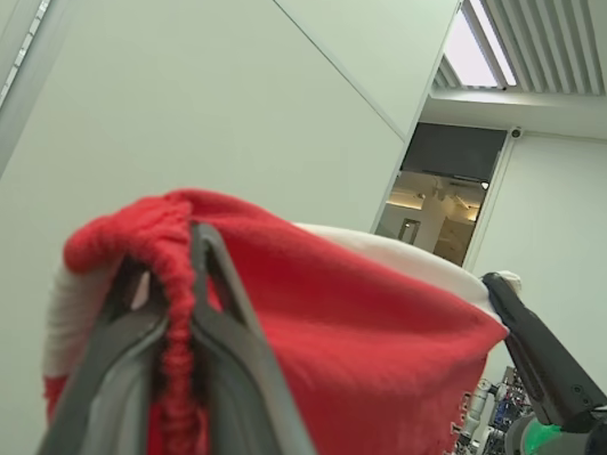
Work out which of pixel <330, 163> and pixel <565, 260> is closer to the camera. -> pixel <330, 163>
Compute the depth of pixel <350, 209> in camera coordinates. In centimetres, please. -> 115.3
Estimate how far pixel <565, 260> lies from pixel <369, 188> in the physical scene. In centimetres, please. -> 290.5
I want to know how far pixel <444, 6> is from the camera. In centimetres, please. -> 122.9
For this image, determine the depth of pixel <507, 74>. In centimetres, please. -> 358.4
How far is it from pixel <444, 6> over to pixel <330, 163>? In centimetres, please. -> 44.2
